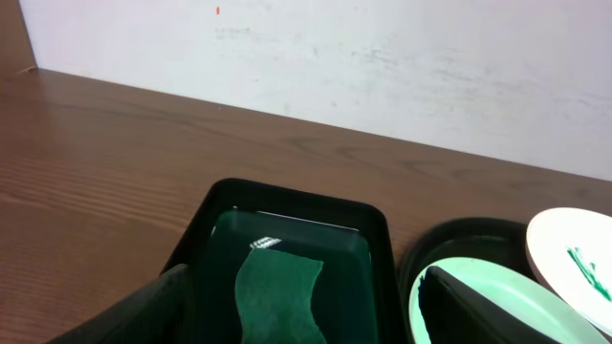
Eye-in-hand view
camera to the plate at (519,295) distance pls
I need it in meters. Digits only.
0.311

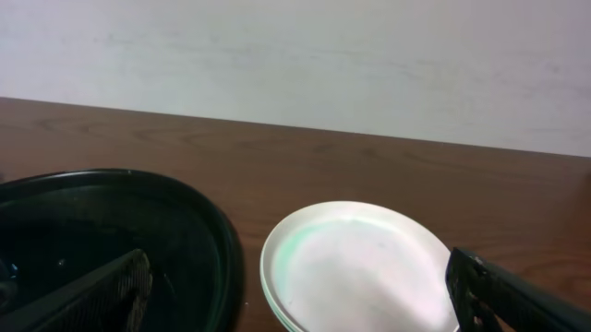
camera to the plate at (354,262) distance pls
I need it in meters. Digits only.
0.310

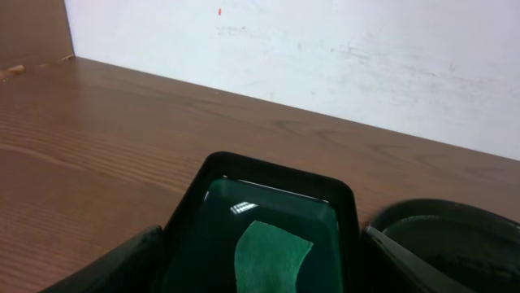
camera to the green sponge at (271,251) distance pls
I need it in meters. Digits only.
0.248

